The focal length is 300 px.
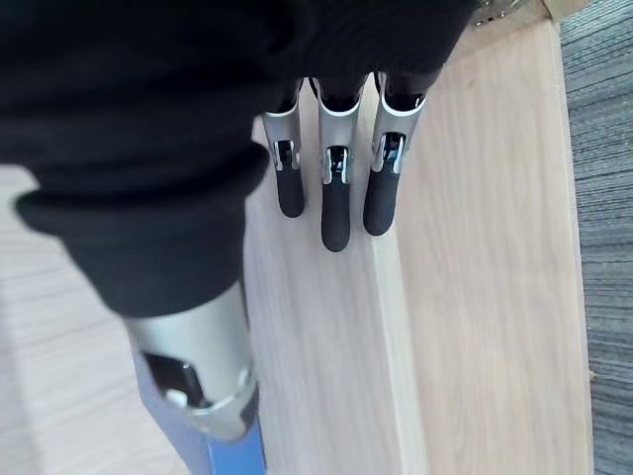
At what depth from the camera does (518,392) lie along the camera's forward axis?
30.8 centimetres

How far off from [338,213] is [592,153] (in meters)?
0.460

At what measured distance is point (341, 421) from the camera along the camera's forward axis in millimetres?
154

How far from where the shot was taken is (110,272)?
0.155ft

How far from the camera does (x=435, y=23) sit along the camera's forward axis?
1.90 inches

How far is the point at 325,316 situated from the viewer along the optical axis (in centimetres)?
15.1

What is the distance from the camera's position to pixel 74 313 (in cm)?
31.8

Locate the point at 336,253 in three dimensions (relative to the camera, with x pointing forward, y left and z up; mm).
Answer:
(137, -13, -2)

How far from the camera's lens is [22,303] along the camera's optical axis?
29.0 centimetres

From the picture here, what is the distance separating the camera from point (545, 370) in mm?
303

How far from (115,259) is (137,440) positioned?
41.1cm

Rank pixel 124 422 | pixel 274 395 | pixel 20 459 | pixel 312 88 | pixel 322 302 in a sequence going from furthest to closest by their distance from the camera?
pixel 124 422 → pixel 20 459 → pixel 274 395 → pixel 322 302 → pixel 312 88

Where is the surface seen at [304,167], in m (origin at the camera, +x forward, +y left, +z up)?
(0.137, 0.002, 0.037)

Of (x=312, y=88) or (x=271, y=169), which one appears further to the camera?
(x=271, y=169)

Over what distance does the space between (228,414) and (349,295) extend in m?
0.084

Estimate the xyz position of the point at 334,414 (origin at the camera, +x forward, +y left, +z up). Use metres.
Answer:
(0.158, -0.014, -0.088)

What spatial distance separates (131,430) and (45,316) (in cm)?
16.1

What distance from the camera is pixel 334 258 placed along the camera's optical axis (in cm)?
13.8

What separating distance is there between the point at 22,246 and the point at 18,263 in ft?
0.055

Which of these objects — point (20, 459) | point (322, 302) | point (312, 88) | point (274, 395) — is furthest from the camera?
point (20, 459)

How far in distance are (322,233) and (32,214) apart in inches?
3.75

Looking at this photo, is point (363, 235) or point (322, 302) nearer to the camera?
point (363, 235)

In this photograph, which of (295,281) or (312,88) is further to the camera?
(295,281)
